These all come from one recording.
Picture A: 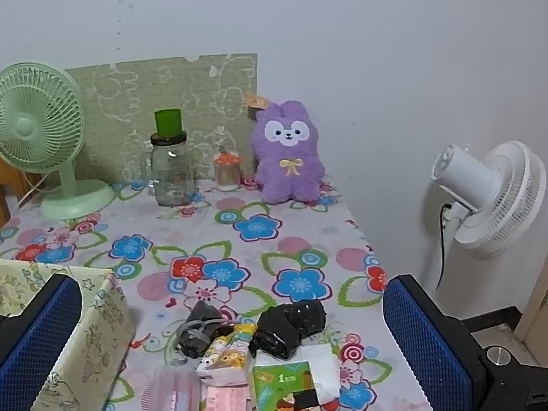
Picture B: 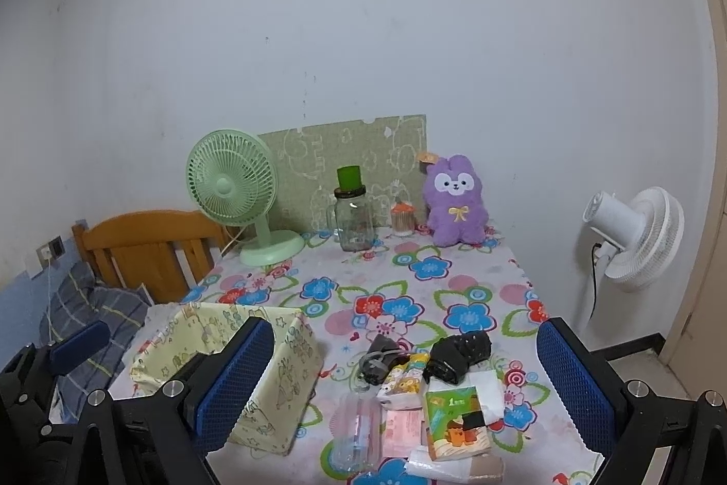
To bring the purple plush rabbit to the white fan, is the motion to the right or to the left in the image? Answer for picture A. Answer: Right
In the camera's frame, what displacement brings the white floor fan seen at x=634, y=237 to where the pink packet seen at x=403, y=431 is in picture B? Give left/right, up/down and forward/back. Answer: Left by 0.570 m / down by 0.193 m / back by 0.349 m
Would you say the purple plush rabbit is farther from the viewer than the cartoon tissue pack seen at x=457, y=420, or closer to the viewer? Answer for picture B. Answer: Farther
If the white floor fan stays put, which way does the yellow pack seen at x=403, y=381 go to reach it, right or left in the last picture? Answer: Right
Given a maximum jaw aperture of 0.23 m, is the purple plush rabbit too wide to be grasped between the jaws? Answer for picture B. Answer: Nope
